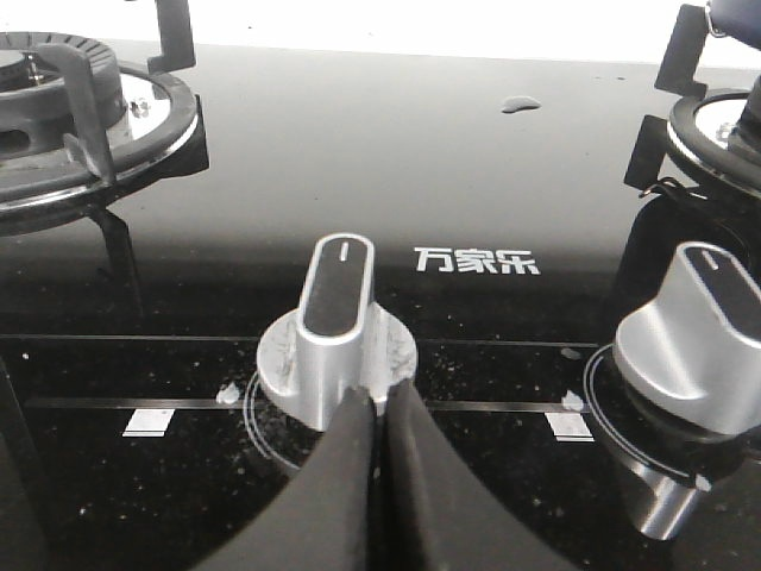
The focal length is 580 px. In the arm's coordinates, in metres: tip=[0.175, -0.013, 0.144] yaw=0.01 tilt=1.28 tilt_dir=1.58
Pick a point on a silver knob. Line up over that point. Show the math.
Silver knob: pixel (335, 322)
Spot straight below the gripper: (374, 520)
Offset right in the picture ≈ -0.010 m
Offset up in the picture ≈ 0.025 m
Picture right, in the arm's axes = (cos(yaw), sin(yaw)) = (cos(0.01), sin(0.01)) = (1.000, 0.010)
Picture up, in the arm's axes = (-sin(yaw), cos(yaw)) = (-0.010, 1.000)
Move = offset right × picture right + offset up × picture up = -0.010 × (1.000, 0.010) + 0.025 × (-0.010, 1.000) = (-0.010, 0.025) m
Goal = tip + move = (0.175, -0.013) + (-0.010, 0.025) = (0.165, 0.012) m
Length of the move = √((-0.010)² + 0.025²) = 0.027 m
Lined up before the move (within 0.02 m)? 0.027 ≥ 0.02, so no
